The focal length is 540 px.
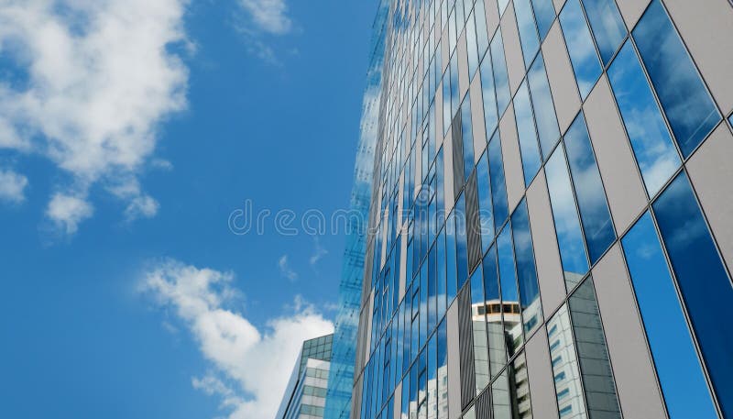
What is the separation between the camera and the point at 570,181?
12.5 metres

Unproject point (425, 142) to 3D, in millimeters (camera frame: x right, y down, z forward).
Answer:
(3130, -3543, 28438)

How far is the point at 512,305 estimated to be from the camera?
567 inches

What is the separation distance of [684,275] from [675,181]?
5.36ft

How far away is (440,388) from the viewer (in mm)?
18734

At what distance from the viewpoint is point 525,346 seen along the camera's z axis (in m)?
13.1

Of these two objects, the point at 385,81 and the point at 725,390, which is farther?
the point at 385,81

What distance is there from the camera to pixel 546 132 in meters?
14.3

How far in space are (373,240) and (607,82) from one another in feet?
91.4

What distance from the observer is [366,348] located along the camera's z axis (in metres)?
32.4

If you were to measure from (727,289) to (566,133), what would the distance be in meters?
6.26

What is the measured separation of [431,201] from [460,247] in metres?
5.61

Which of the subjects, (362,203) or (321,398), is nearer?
(362,203)

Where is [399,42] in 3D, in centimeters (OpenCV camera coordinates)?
(281, -1402, 4512)

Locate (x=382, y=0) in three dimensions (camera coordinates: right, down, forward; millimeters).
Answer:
(1826, -23785, 61125)

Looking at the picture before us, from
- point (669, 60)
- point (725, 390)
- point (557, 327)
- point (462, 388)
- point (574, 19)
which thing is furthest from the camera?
point (462, 388)

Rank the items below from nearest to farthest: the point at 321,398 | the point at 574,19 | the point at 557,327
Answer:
the point at 557,327, the point at 574,19, the point at 321,398

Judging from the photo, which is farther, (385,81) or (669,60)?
(385,81)

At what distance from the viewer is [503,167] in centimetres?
1666

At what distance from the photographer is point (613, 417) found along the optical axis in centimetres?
924

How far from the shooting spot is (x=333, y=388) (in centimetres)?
4097

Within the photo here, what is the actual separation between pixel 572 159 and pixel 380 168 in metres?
29.9

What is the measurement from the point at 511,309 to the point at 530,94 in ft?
20.6
